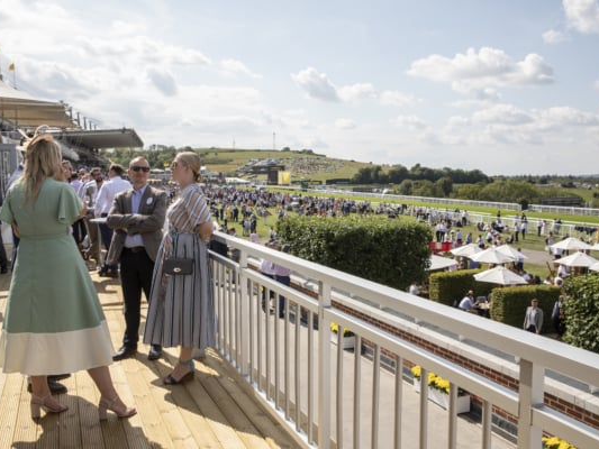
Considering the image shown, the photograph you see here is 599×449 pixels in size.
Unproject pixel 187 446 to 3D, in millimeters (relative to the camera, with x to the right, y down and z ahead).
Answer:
(-645, 1275, 3048)

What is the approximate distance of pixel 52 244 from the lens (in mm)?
2962

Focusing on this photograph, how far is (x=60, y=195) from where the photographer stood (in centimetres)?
295

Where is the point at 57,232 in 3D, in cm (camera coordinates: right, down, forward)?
(-135, 5, 298)

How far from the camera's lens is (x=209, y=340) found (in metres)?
3.80

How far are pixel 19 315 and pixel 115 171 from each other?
181 inches

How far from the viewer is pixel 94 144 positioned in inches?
2436

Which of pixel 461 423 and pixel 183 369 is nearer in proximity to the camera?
pixel 461 423

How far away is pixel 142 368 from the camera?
429 centimetres

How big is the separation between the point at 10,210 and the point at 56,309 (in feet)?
2.07

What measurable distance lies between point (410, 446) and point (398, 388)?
0.30 meters

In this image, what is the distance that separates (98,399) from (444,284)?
1616 centimetres

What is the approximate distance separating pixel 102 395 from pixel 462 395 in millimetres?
2247

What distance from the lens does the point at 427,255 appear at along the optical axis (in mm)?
20494

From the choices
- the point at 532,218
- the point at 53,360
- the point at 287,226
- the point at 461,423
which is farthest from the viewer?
the point at 532,218

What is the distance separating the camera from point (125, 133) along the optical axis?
52193 millimetres

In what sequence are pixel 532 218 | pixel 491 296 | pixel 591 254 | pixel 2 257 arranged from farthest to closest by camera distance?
pixel 532 218 > pixel 591 254 > pixel 491 296 > pixel 2 257

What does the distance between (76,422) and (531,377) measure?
291 cm

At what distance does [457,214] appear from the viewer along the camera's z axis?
4973cm

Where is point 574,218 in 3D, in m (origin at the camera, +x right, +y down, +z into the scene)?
(26.44, -0.59, 50.68)

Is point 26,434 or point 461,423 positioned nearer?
point 461,423

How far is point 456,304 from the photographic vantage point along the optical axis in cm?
1784

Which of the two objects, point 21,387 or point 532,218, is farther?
point 532,218
